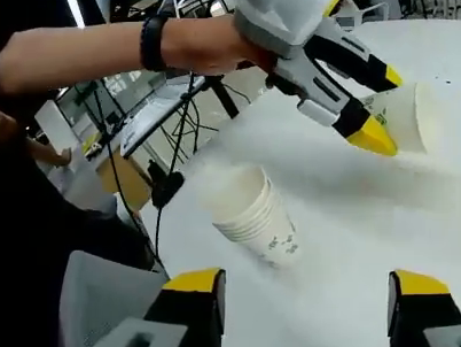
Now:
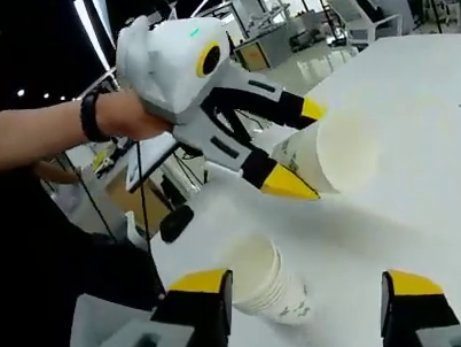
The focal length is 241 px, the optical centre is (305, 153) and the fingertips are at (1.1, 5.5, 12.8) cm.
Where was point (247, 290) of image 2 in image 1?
[233, 213]
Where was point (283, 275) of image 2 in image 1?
[272, 200]
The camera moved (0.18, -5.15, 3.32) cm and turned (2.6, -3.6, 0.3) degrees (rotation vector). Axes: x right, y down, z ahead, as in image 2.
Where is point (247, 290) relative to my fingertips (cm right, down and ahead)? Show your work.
Match in image 1: (233, 213)
Lens distortion: too large to triangulate
Depth by eye ≈ 17.2 cm
Right of the camera ≈ -4.8 cm
Down from the camera ≈ 11.2 cm
Offset = (right, down, depth) − fingertips = (-4.8, 11.2, 17.2) − (1.1, 5.5, 12.8) = (-5.9, 5.7, 4.4) cm
Would the fingertips close on that exact spot? no
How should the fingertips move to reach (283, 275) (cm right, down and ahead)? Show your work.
Match in image 1: (272, 200)
Lens distortion: too large to triangulate
Depth by eye ≈ 19.0 cm
Right of the camera ≈ -1.9 cm
Down from the camera ≈ 10.5 cm
Offset = (right, down, depth) − fingertips = (-1.9, 10.5, 19.0) − (1.1, 5.5, 12.8) = (-3.0, 5.0, 6.2) cm
Would the fingertips close on that exact spot? no
